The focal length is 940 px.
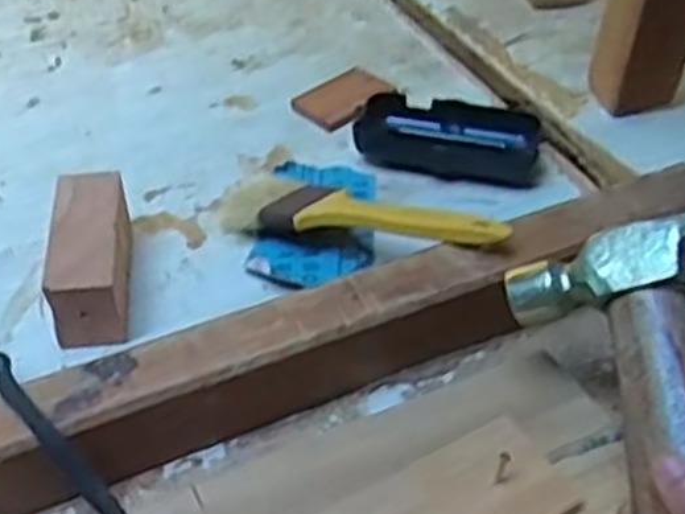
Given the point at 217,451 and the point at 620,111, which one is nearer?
the point at 217,451

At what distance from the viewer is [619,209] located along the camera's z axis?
48.2cm

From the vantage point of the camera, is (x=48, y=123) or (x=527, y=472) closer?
(x=527, y=472)

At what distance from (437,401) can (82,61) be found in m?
0.391

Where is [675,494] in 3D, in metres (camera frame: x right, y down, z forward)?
(0.115, 0.083, 0.330)

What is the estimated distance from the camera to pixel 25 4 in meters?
0.740

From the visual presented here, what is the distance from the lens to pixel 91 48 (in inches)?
27.26

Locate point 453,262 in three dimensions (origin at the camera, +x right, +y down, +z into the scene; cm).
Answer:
(5.3, 0.3, 45.3)

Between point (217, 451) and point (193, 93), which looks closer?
point (217, 451)

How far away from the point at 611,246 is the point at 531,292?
37mm

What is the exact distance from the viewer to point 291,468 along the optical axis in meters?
0.403

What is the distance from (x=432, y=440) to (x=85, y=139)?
329mm

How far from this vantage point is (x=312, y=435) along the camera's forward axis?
0.430m

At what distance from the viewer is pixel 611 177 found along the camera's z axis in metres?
0.597

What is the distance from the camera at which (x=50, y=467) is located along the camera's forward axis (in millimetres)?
373

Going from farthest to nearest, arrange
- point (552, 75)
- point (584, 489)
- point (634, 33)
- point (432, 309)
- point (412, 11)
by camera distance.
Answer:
point (412, 11)
point (552, 75)
point (634, 33)
point (432, 309)
point (584, 489)

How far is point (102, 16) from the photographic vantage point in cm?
72.9

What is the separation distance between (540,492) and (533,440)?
2.3 centimetres

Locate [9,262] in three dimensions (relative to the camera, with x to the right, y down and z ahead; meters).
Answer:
(-0.187, 0.003, 0.521)

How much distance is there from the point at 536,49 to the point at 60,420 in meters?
0.446

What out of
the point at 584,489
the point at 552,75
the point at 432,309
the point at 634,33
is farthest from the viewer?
the point at 552,75

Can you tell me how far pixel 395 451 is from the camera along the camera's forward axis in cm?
40.5

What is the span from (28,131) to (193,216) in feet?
0.482
